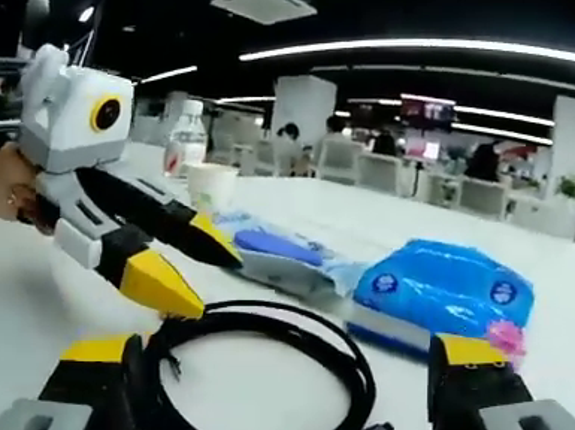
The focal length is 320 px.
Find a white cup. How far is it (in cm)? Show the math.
Location: (209, 179)
Endpoints: (212, 163), (212, 211)
Size in pixels = 211 − 163 = 48 px
Physical size ≈ 6.4 cm
Distance from the camera = focal length × physical size / size in pixels = 320 × 6.4 / 48 = 42.7 cm
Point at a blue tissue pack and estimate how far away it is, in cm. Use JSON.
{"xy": [435, 287], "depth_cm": 19.6}
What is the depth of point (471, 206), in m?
2.31
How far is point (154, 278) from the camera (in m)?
0.14
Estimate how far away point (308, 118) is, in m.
5.26
